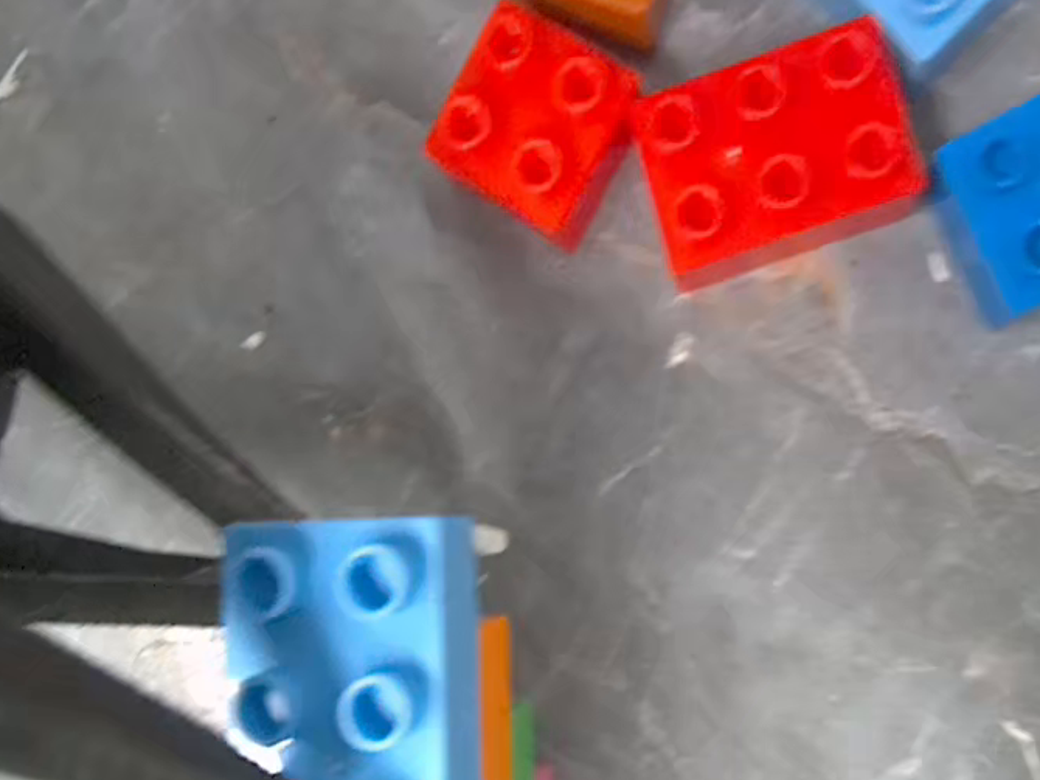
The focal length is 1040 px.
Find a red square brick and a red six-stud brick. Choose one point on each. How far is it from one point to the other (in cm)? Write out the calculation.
Red square brick: at (533, 118), depth ≈ 19.9 cm
Red six-stud brick: at (781, 149), depth ≈ 19.4 cm
Difference in the image plane ≈ 4.7 cm
Depth difference = 19.9 - 19.4 = 0.5 cm
Straight-line distance = sqrt(difference in the image plane^2 + depth difference^2) = sqrt(4.7^2 + 0.5^2) = 4.7 cm
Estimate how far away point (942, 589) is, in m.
0.21
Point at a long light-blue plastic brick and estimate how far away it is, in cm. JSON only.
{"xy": [362, 717], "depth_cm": 14.0}
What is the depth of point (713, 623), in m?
0.21
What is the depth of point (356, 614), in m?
0.14
